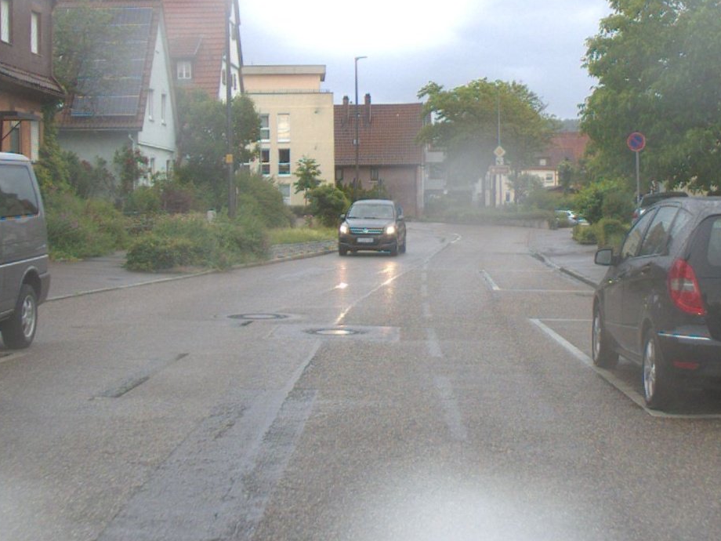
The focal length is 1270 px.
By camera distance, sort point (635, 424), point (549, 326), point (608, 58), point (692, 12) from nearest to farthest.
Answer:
point (635, 424) → point (549, 326) → point (692, 12) → point (608, 58)

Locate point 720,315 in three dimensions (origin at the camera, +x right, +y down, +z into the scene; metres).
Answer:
(2.66, 0.32, 9.29)

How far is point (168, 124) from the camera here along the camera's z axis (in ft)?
164

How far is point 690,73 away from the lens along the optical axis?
34582 millimetres

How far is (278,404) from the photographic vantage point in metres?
9.64

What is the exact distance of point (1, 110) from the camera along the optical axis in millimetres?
30106

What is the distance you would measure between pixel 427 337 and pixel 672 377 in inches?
213

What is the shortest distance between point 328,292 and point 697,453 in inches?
537

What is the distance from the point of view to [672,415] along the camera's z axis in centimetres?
923

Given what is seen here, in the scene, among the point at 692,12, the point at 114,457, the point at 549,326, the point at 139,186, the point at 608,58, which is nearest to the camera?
the point at 114,457

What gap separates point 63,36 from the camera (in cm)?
3630

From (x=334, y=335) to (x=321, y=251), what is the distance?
23.5m

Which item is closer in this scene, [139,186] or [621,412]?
[621,412]

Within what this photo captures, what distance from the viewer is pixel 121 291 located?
21.1 m

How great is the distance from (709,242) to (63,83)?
97.8 ft

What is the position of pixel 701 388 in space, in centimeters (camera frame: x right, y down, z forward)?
(257, 85, 953)

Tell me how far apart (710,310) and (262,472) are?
3.83m

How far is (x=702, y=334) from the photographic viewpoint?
30.3 ft

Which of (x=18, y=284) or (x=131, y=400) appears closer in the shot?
(x=131, y=400)

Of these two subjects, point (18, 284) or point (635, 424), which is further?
point (18, 284)

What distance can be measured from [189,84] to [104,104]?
17990 millimetres

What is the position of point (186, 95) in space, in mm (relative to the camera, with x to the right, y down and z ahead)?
(-7359, -7076, 53681)

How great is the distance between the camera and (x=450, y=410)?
9.52 meters
